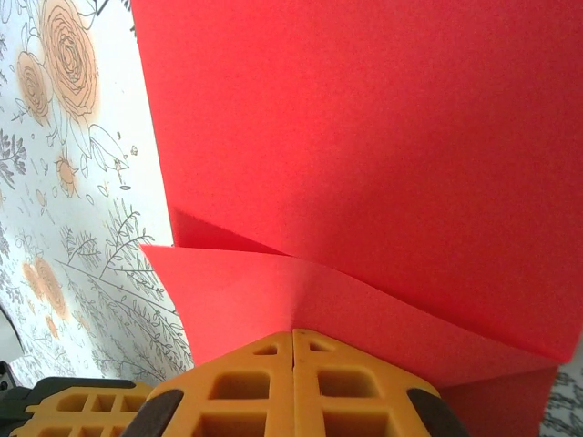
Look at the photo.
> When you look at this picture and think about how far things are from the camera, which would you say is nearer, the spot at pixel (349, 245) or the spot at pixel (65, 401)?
the spot at pixel (349, 245)
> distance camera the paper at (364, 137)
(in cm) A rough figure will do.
6 cm
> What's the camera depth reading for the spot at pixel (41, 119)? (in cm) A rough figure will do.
16 cm
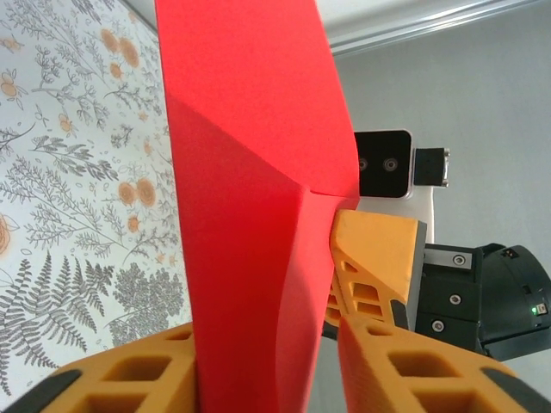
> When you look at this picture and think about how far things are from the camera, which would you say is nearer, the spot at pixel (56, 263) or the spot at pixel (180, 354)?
the spot at pixel (180, 354)
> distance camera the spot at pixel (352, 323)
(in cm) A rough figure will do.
8 cm
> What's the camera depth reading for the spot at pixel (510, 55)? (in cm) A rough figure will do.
65 cm
